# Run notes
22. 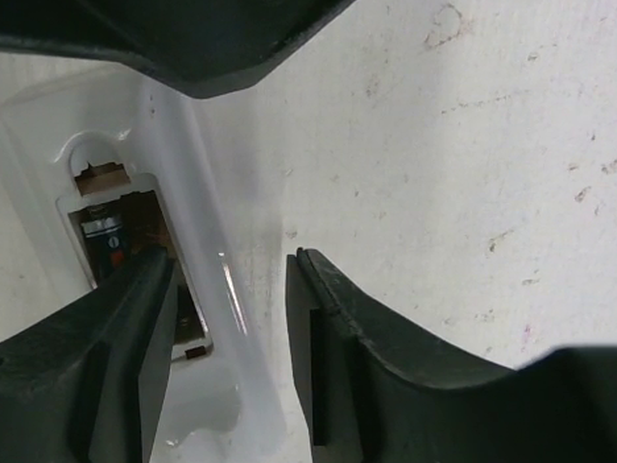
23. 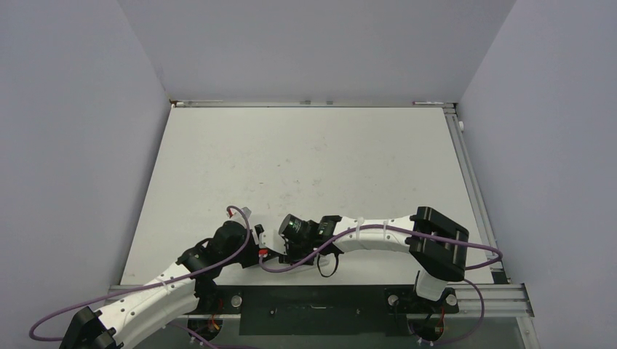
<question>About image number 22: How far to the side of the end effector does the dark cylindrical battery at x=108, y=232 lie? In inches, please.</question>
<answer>left 1.1 inches</answer>
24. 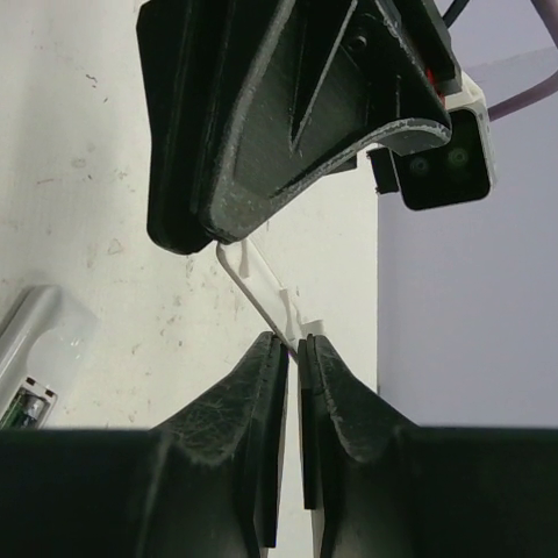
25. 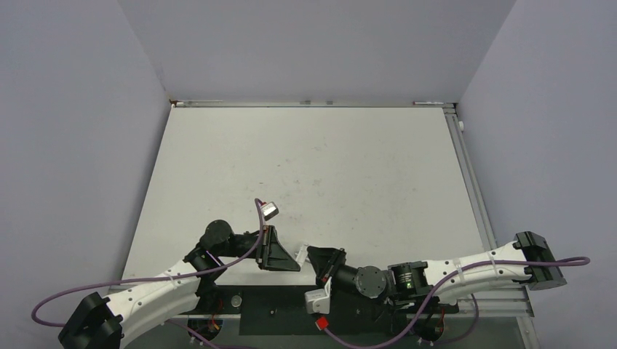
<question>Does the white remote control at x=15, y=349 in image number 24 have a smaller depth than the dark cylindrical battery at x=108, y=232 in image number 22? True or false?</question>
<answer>false</answer>
